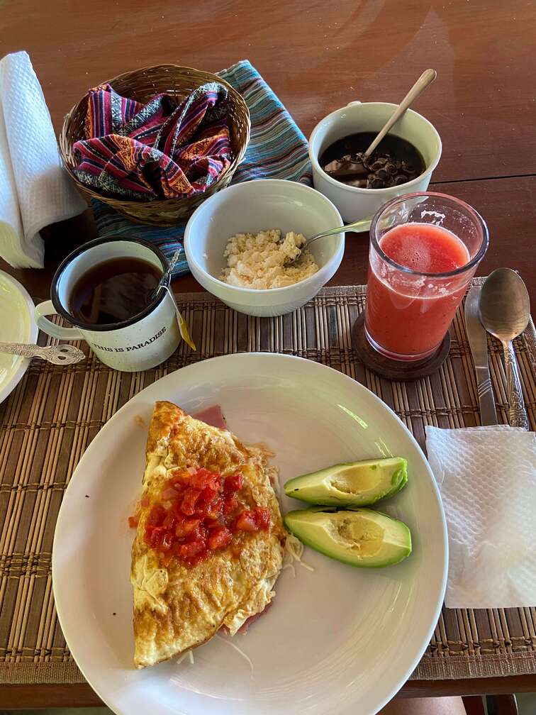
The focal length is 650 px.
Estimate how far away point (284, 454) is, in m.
0.464
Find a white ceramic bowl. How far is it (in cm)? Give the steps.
Position in the image: (256, 218)
Edges: (184, 249), (343, 233)
Size in the image = √((343 − 184)² + (249 − 233)²) = 160 px
Real size ≈ 12.5 cm
Distance from the camera = focal length × real size / size in the image = 650 × 12.5 / 160 = 50.8 cm
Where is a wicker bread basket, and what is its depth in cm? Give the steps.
Position in the image: (144, 93)
Edges: (79, 190), (234, 89)
Size in the image = √((234 − 79)² + (190 − 89)²) = 185 px
Real size ≈ 15.5 cm
Distance from the camera = focal length × real size / size in the image = 650 × 15.5 / 185 = 54.5 cm
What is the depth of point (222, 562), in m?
0.424
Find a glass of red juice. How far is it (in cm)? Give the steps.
Position in the image: (419, 272)
Edges: (393, 359), (443, 194)
Size in the image = √((443 − 393)² + (359 − 194)²) = 172 px
Real size ≈ 11.9 cm
Distance from the camera = focal length × real size / size in the image = 650 × 11.9 / 172 = 45.0 cm
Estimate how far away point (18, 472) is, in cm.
48.0
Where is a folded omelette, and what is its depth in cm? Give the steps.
Position in the image: (199, 537)
Edges: (188, 648), (210, 425)
Size in the image = √((210 − 188)² + (648 − 425)²) = 224 px
Real size ≈ 14.6 cm
Distance from the camera = focal length × real size / size in the image = 650 × 14.6 / 224 = 42.4 cm
